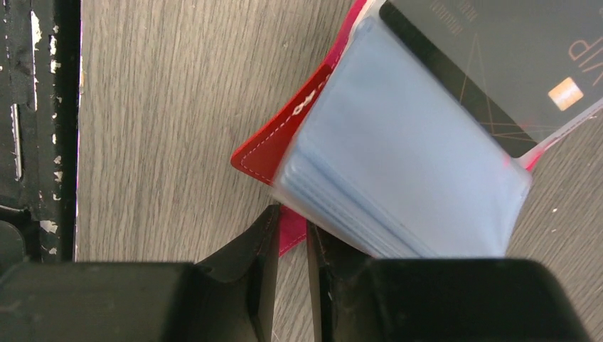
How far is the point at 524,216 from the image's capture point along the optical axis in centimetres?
14.8

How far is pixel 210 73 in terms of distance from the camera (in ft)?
0.422

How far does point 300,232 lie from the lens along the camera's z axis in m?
0.150

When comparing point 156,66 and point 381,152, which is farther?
point 156,66

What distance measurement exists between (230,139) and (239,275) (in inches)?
3.39

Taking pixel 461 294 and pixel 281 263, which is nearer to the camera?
pixel 461 294

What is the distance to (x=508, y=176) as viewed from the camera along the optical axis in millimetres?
118

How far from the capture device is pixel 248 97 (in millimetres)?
132

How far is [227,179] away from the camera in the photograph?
147mm

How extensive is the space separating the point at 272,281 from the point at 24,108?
0.136m

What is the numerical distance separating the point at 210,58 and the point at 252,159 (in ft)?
0.147

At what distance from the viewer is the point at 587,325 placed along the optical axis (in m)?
0.173

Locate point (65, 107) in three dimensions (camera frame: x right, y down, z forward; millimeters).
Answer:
(-105, -30, 137)

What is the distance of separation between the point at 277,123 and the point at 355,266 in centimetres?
6.5

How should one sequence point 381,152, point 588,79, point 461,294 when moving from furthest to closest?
point 588,79 → point 381,152 → point 461,294

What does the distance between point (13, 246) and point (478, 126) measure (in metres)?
0.225

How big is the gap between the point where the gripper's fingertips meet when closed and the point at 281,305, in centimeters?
6.2

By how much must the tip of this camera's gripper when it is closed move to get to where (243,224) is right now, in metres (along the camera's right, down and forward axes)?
(-0.025, 0.007, 0.007)

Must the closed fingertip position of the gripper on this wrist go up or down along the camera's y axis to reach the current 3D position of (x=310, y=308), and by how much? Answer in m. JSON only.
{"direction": "down", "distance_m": 0.058}

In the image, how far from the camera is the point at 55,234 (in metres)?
0.162

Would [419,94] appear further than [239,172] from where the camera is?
No

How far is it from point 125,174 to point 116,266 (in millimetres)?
131

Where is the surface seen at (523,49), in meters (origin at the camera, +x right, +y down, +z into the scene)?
(0.081, -0.045, 0.109)

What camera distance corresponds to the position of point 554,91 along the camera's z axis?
115 millimetres

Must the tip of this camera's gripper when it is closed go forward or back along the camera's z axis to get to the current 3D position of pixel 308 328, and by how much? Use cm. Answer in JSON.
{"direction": "forward", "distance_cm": 3.2}

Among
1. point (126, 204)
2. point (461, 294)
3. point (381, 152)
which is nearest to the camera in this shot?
point (461, 294)

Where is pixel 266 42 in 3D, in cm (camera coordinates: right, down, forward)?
(-1.3, -5.3, 12.3)
